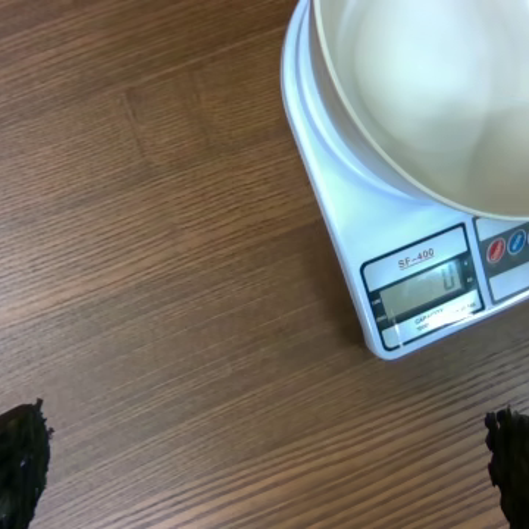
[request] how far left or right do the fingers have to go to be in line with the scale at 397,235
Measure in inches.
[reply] right by 2.6 inches
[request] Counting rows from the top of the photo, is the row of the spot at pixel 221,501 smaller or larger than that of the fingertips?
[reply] larger
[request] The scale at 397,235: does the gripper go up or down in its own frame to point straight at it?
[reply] down
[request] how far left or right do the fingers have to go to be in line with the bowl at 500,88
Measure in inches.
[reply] right by 4.6 inches
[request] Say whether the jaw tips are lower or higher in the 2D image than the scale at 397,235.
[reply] lower
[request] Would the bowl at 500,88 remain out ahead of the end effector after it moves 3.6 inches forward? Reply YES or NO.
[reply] YES
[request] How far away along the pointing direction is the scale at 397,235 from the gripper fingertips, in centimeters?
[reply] 17.4 centimeters
